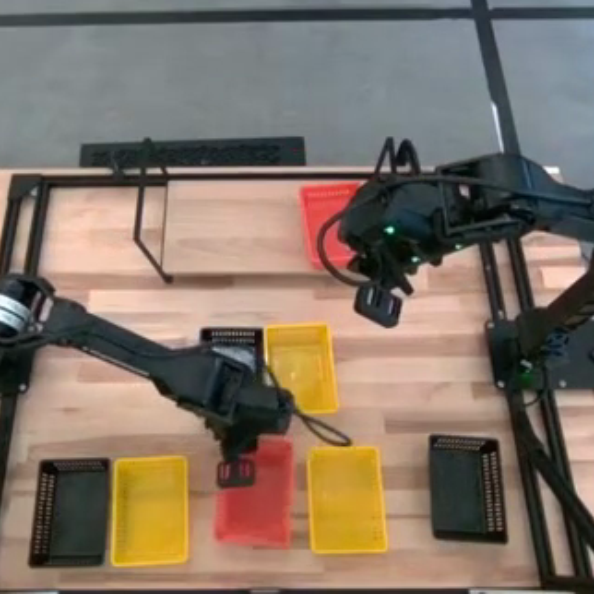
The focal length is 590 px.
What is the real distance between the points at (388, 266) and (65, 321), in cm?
37.6
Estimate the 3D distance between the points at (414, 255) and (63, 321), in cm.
39.9
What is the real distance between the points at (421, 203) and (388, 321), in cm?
15.7
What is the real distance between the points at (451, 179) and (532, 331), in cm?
43.4
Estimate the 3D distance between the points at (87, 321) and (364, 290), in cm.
32.0
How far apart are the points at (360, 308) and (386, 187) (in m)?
0.15
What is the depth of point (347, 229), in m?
0.65
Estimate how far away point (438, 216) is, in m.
0.57
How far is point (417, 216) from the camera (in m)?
0.57
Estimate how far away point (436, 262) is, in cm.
65.1
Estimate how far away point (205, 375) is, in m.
0.74
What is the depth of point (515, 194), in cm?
53.2
